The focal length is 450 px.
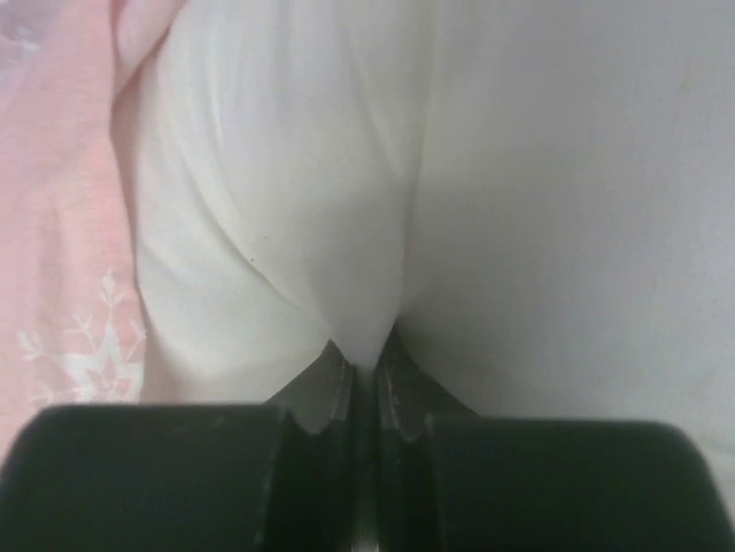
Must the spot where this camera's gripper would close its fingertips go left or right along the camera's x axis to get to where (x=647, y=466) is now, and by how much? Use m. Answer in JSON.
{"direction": "right", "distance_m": 0.020}

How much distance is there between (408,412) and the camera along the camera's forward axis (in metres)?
0.076

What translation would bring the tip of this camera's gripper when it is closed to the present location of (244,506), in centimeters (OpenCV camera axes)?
(-0.7, -0.2, -12.0)

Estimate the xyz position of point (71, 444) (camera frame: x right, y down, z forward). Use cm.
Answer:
(-2.1, 1.2, 3.1)

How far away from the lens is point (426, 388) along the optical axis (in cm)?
9.0

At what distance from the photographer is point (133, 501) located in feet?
0.094

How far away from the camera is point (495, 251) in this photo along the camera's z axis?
209mm

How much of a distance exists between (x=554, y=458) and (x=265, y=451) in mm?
21

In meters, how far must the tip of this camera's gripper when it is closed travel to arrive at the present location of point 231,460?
0.120

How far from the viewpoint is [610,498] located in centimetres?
2.9

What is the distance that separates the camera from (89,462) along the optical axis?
0.030 meters

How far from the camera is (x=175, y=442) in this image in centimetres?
3.1

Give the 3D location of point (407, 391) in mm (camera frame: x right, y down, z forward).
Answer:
(7, 22, 87)

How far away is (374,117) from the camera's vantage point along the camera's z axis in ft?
0.675

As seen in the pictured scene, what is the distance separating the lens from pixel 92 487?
0.029m

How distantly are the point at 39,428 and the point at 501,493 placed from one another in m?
0.033

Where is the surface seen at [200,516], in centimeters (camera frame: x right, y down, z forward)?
(-1.1, 1.5, 2.8)
